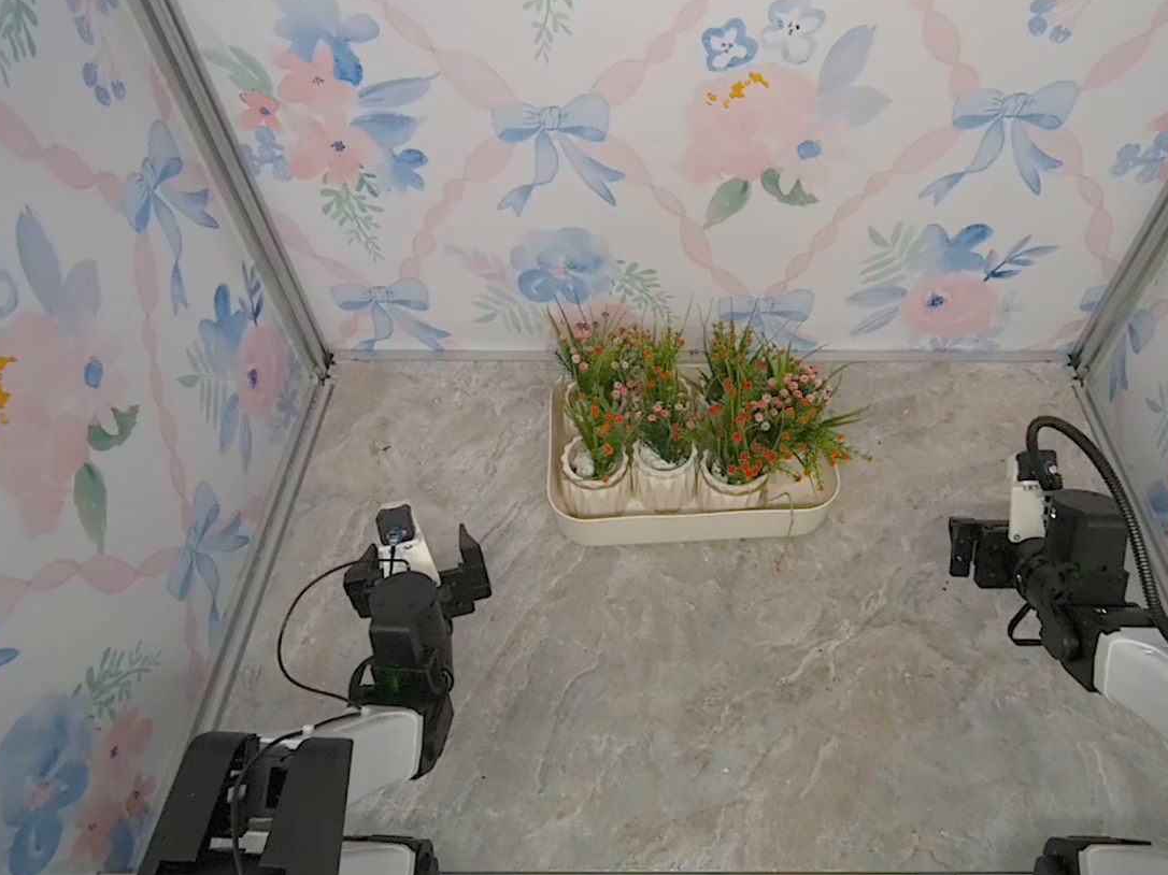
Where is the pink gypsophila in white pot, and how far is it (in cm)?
(594, 354), 100.1 cm
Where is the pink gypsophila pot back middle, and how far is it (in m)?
(667, 454), 1.031 m
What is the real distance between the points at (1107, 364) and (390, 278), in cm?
108.4
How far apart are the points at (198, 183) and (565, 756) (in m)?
0.803
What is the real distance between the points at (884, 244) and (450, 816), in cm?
89.5
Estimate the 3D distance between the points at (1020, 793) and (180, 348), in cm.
105.2
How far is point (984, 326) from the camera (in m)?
1.236
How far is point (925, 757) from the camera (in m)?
0.864
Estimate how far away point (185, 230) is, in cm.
93.2
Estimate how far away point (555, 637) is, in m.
0.949
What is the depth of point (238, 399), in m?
1.056
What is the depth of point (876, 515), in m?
1.060
